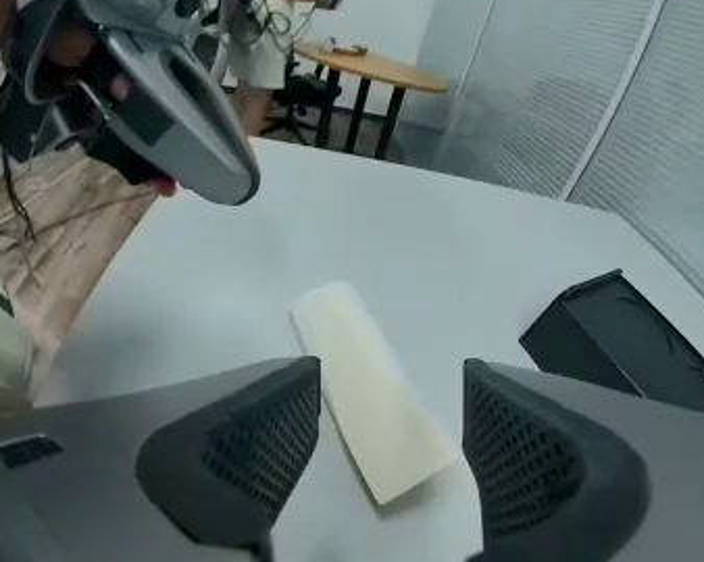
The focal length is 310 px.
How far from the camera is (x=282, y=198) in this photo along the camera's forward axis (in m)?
0.40

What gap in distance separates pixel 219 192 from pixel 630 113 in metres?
1.11

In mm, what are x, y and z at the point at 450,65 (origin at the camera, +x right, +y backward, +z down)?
(671, -1768, -1468)

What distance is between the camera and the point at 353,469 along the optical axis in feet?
0.71

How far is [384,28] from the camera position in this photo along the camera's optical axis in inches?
87.54

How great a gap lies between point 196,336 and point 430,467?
197mm

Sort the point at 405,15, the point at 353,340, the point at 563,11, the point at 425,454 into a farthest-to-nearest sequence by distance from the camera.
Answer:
the point at 405,15 > the point at 563,11 > the point at 353,340 > the point at 425,454

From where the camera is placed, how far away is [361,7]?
2107 millimetres

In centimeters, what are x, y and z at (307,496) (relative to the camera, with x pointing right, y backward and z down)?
(-3.0, -19.4, 14.0)

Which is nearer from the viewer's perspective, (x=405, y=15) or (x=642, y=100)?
(x=642, y=100)

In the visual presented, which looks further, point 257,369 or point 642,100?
point 642,100

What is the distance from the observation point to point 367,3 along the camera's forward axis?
207.9 cm

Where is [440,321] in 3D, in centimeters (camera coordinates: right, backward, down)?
(8.9, -32.0, 4.3)

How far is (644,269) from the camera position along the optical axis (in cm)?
50.6

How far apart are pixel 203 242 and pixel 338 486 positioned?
0.26 meters

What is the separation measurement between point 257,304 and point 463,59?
210.0cm

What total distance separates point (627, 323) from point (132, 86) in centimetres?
43.2

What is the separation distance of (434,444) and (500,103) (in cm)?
160.0

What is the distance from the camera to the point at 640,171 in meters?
0.65

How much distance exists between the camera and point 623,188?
70.9 centimetres

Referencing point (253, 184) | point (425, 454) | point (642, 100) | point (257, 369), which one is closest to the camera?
point (257, 369)

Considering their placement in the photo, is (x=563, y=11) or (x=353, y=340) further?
(x=563, y=11)

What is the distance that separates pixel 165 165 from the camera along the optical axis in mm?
133
